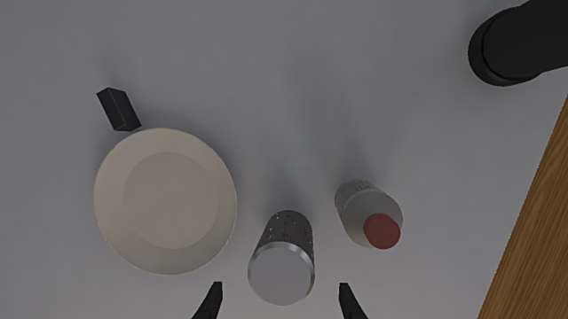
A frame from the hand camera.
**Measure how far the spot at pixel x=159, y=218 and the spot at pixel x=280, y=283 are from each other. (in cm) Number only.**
22.6

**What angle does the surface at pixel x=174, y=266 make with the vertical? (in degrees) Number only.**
62

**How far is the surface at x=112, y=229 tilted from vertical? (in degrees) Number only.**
62

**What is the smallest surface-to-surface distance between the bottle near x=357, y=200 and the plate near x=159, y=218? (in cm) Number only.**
13.2

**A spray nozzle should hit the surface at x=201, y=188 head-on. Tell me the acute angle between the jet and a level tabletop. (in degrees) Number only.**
90

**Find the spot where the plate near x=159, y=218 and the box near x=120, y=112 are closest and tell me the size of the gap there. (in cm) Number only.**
1.0

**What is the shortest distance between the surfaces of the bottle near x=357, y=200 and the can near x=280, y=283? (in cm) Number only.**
4.1

